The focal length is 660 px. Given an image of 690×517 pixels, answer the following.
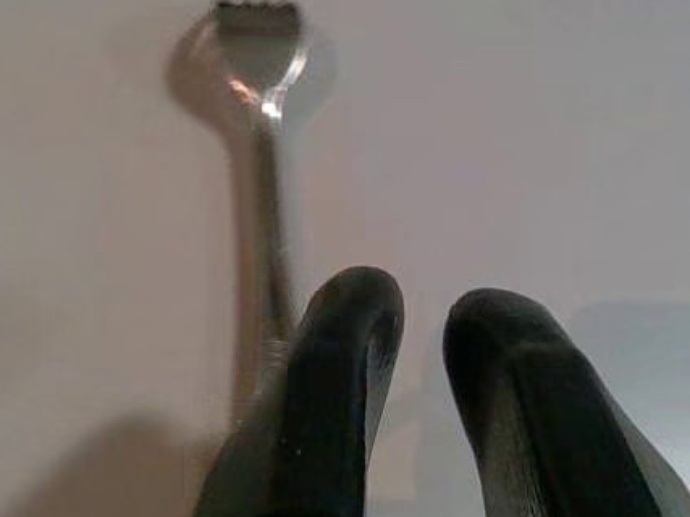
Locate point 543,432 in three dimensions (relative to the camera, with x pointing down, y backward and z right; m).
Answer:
(0.018, -0.066, 0.020)

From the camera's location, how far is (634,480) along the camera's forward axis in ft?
0.202

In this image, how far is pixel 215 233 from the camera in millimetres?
182

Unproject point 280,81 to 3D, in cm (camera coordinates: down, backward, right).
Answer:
(-5.7, -21.4, -2.1)

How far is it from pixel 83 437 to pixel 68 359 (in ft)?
0.066

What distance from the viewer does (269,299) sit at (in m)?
0.173

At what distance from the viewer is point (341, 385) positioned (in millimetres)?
74

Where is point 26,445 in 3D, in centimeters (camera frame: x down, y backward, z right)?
(4.3, -15.2, -7.3)

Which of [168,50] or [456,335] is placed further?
[168,50]

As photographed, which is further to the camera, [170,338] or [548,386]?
[170,338]

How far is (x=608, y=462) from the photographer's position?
6.3 cm

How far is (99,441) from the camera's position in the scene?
0.503ft

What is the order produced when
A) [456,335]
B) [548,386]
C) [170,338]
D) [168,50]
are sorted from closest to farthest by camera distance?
[548,386] → [456,335] → [170,338] → [168,50]

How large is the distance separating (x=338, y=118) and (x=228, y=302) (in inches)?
2.90

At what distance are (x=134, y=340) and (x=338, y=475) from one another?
117mm

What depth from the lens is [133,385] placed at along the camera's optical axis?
0.161 meters

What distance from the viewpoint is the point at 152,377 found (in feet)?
0.531

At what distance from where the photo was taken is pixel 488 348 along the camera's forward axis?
0.084m

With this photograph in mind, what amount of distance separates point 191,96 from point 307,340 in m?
0.148

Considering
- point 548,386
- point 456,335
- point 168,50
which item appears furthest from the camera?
point 168,50

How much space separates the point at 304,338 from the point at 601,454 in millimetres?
38

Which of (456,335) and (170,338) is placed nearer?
(456,335)

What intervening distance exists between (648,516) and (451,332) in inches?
1.65
